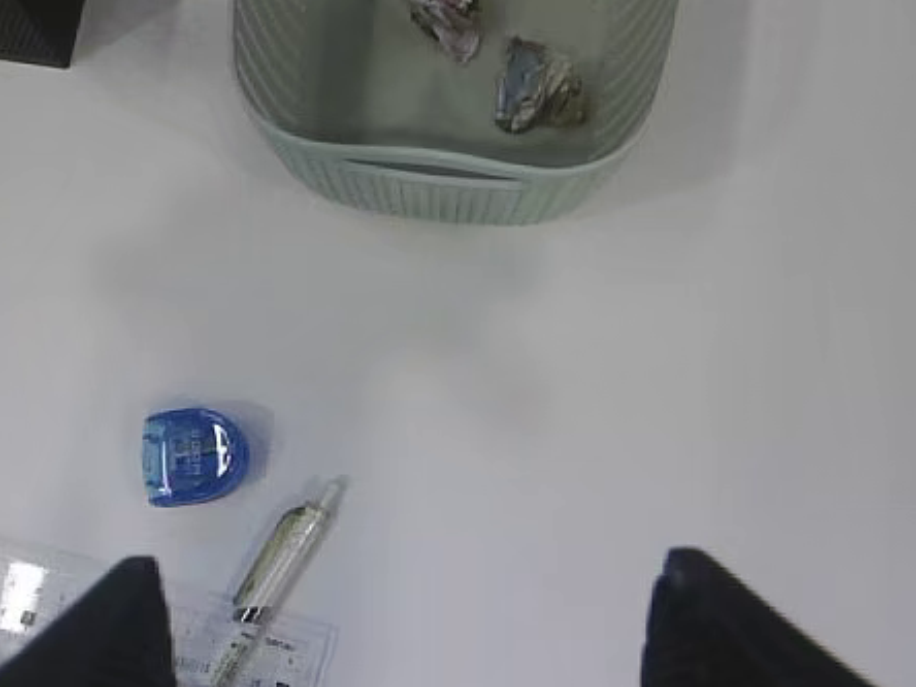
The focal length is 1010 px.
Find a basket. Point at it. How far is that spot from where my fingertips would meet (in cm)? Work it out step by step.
Where the fingertips would meet: pixel (400, 581), depth ≈ 12.1 cm
Basket: pixel (362, 108), depth ≈ 43.8 cm
Forward = object depth − fingertip depth = 43.8 − 12.1 = 31.7 cm
Right of the fingertips ≈ -2.0 cm
Down from the fingertips ≈ -13.8 cm
Total distance = √(forward² + right² + down²) = √(31.7² + (-2.0)² + (-13.8)²) = 34.6 cm
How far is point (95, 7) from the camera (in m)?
0.453
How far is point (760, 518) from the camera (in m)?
0.400
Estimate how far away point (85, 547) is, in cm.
40.4
